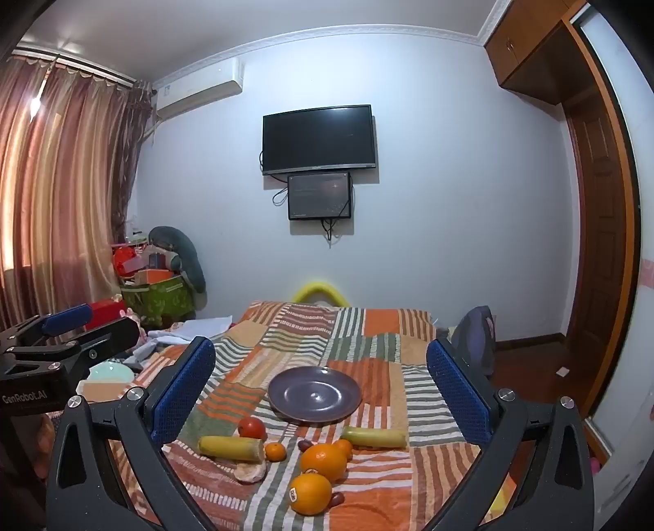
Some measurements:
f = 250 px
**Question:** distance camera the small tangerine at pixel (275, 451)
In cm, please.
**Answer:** Approx. 31.3cm.

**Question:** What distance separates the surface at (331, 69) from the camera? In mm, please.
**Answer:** Approx. 1387mm.

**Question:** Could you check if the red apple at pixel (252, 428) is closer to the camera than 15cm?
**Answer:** No.

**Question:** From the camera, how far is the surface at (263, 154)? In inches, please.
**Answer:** Approx. 59.5in.

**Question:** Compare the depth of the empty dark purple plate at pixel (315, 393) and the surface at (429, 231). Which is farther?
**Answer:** The surface at (429, 231).

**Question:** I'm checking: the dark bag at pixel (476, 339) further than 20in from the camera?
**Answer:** Yes.

